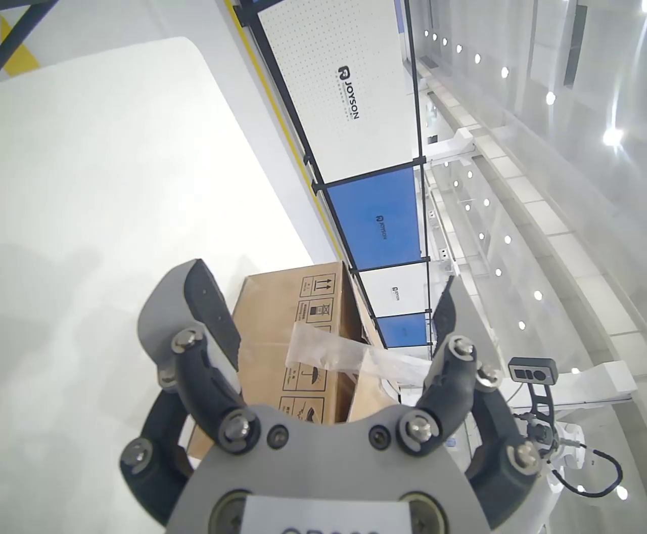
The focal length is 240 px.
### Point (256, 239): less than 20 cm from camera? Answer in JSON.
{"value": false}

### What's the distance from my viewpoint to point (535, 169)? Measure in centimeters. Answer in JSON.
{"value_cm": 519.2}

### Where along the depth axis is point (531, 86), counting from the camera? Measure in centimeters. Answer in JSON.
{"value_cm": 468.9}

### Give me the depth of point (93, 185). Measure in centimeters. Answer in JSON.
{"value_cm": 20.2}

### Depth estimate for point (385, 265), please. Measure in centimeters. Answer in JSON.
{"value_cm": 337.0}

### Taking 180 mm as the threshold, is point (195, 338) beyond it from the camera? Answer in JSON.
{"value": false}

